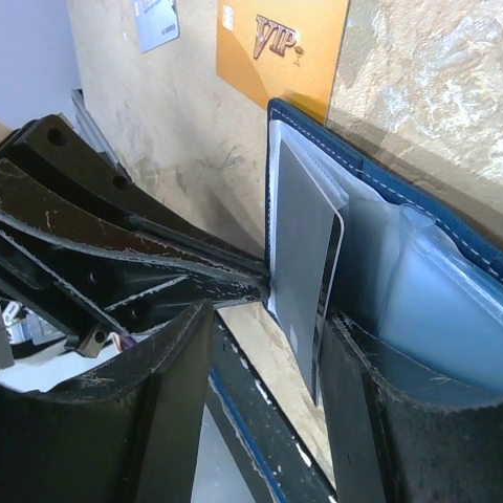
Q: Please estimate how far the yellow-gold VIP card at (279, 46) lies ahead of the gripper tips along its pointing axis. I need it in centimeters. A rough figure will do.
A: Roughly 7 cm.
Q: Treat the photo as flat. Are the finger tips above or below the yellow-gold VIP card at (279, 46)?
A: Below.
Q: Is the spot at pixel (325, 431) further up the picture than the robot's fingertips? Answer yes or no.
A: No.
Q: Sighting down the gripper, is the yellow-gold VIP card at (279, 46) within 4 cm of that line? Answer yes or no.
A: no
